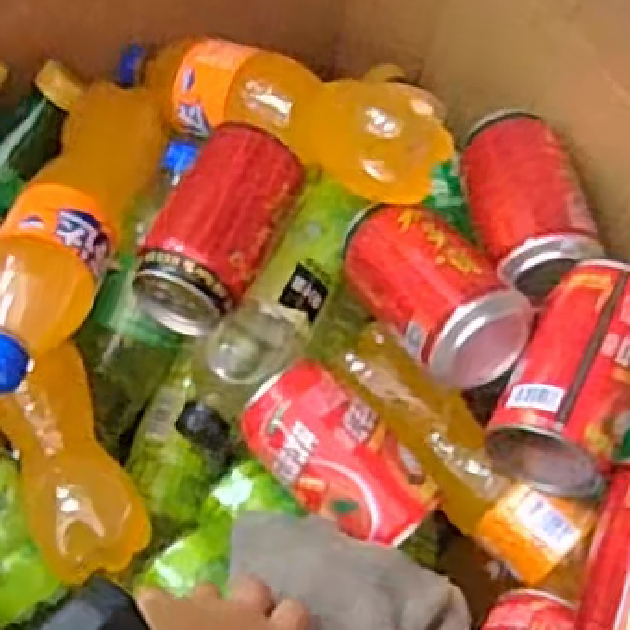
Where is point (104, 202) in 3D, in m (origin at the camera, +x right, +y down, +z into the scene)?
(-0.127, -0.066, 0.627)

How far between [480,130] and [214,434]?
0.25m

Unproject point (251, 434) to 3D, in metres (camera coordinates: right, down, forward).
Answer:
(-0.036, 0.067, 0.568)

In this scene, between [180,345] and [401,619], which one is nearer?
[401,619]

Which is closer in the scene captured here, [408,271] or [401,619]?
[401,619]

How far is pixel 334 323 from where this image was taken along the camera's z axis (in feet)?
2.18

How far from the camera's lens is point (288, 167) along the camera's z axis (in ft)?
2.00

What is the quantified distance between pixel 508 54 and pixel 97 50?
264 millimetres

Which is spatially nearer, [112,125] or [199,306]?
[199,306]

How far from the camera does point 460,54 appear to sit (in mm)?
711

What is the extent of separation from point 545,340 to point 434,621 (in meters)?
0.16

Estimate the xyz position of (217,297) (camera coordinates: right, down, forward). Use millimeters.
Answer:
(-53, -9, 560)

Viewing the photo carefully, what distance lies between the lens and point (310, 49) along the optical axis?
81.7cm

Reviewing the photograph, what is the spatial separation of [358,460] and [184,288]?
13.2 centimetres

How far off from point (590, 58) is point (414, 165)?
117mm

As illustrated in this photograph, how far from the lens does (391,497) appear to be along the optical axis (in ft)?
1.80

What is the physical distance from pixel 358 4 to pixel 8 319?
0.36 m

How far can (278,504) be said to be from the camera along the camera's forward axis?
0.59 m

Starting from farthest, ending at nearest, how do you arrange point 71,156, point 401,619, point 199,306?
point 71,156 → point 199,306 → point 401,619

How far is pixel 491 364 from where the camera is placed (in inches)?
22.61

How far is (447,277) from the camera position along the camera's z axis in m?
0.56

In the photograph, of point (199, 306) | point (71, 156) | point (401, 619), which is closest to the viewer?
point (401, 619)

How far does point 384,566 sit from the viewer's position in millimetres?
531
